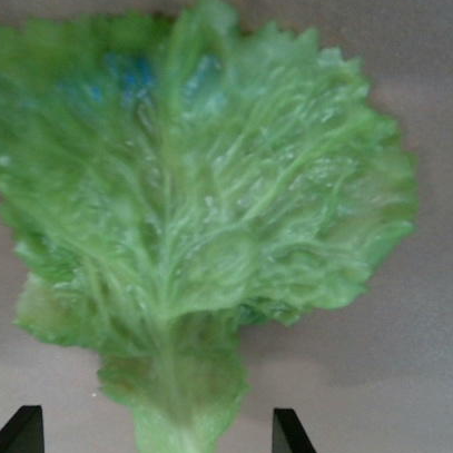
Please tell me the depth of the ruffled green lettuce leaf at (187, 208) as seen from the camera. [millimeters]
~111 millimeters.
My fingers vs the ruffled green lettuce leaf: how far apart, left to right? [millimeters]
10 millimeters right.
